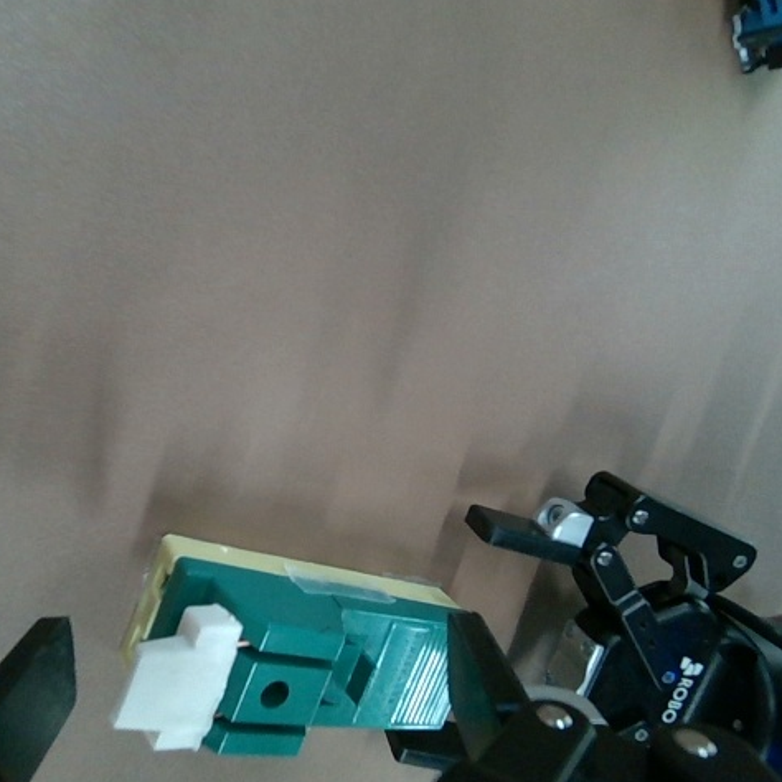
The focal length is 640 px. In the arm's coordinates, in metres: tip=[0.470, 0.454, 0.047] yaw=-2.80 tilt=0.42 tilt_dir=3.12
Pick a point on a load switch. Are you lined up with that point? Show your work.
Load switch: pixel (332, 645)
Where the gripper would land: (231, 577)
Error right in the image: about 0.024 m
Error up in the image: about -0.018 m
Image right, in the arm's axes = (cos(yaw), sin(yaw)) = (cos(-2.80), sin(-2.80)) = (-0.942, -0.335)
Image up, in the arm's axes = (-sin(yaw), cos(yaw)) = (0.335, -0.942)
Move = error right * image right + error up * image up = 0.024 * (-0.942, -0.335) + (-0.018) * (0.335, -0.942) = (-0.029, 0.009) m
Goal = tip + move = (0.470, 0.454) + (-0.029, 0.009) = (0.441, 0.463) m
Distance to move = sqrt((-0.029)^2 + 0.009^2) = 0.030 m
Lined up (within 0.02 m)? 0.030 >= 0.02, so no
